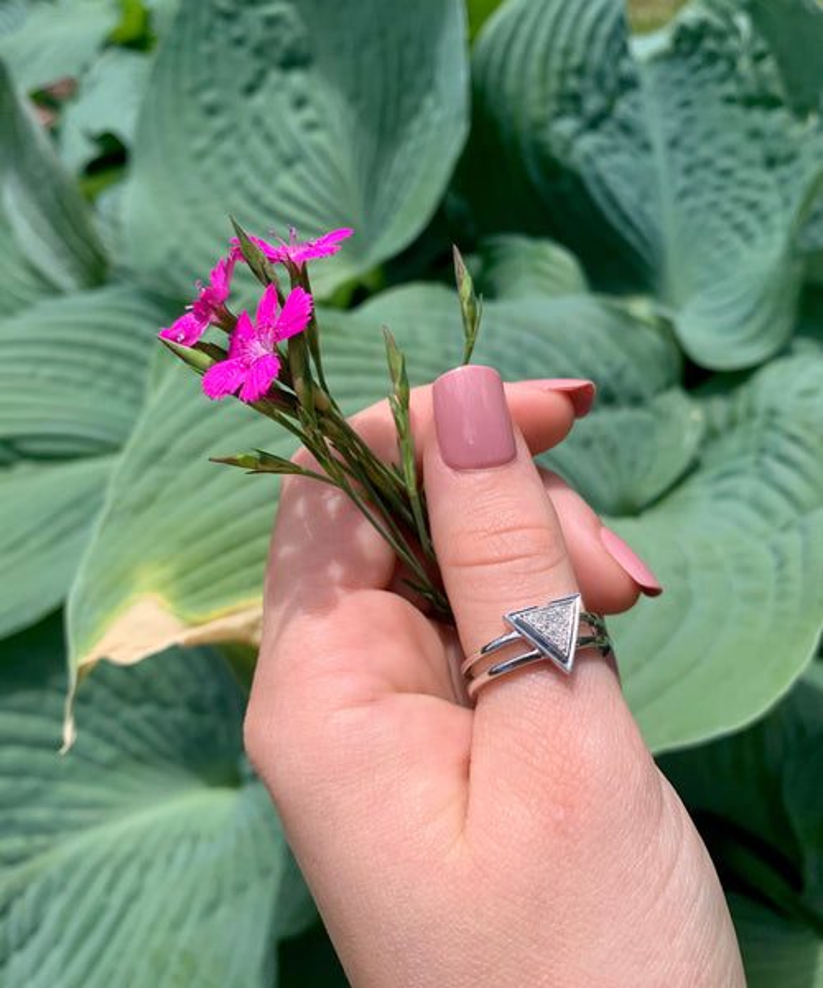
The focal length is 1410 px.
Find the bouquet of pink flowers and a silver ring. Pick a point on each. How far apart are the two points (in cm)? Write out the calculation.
Bouquet of pink flowers: at (305, 392), depth ≈ 20.3 cm
Silver ring: at (540, 639), depth ≈ 21.1 cm
Gap across the image ≈ 5.0 cm
Depth gap = 21.1 - 20.3 = 0.8 cm
Total distance = √(gap across the image² + depth gap²) = √(5.0² + 0.8²) = 5.1 cm
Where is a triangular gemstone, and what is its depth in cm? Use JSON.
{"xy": [550, 628], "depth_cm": 21.2}
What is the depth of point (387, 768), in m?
0.214
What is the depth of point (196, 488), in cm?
30.3
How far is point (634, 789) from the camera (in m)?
0.209
